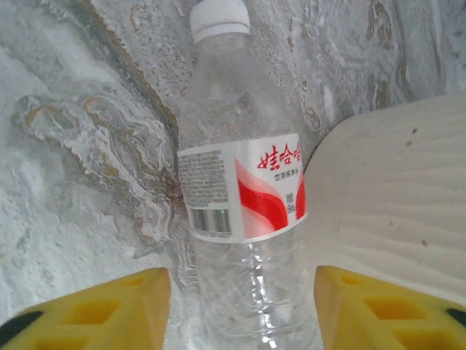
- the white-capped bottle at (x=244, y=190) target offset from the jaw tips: right: 2 millimeters; up: 10 millimeters; forward: 45 millimeters
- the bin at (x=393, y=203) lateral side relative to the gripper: right
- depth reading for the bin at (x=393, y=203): 163 millimeters
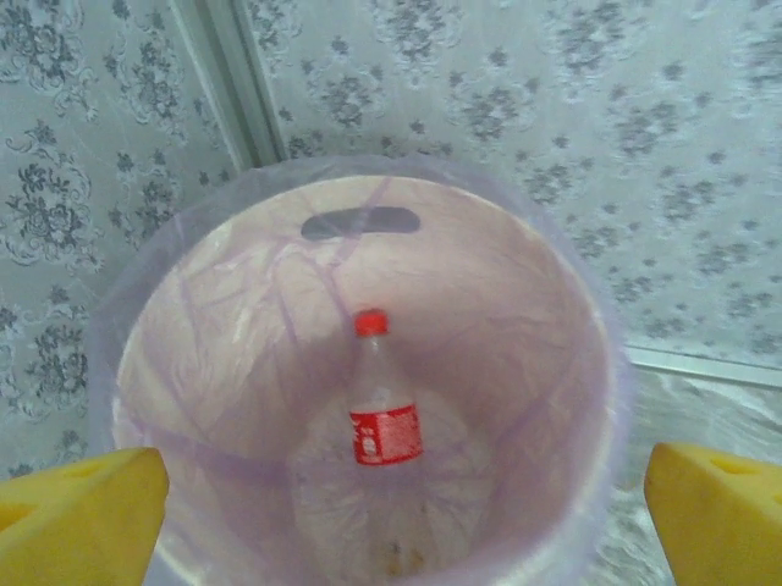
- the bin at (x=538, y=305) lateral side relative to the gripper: right
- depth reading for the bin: 318 millimeters
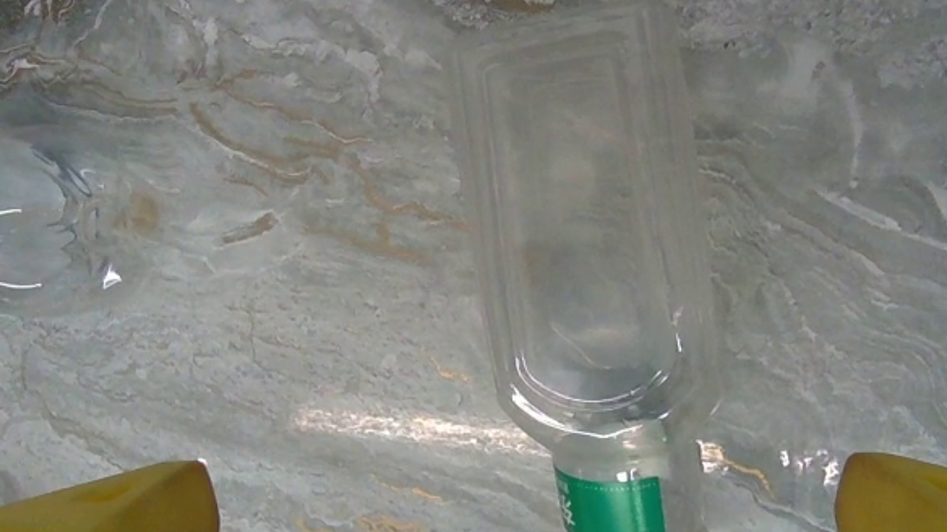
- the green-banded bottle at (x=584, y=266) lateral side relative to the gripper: right
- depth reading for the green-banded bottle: 203 millimeters
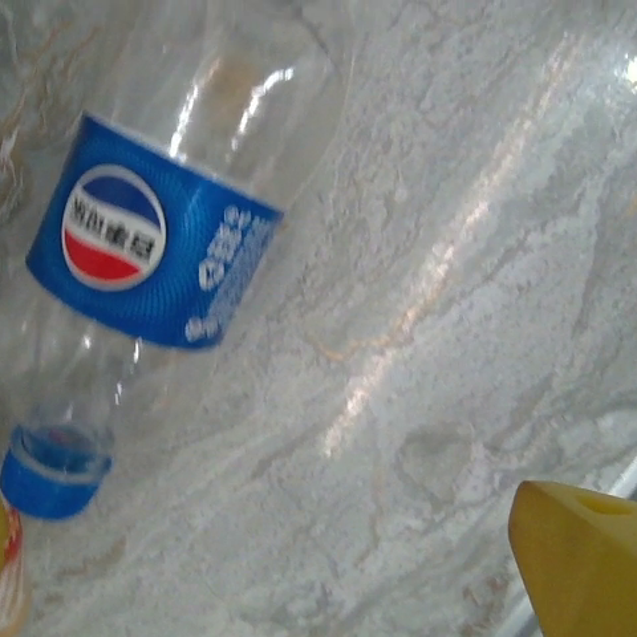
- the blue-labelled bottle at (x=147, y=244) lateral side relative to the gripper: left
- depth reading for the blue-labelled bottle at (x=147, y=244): 115 millimeters
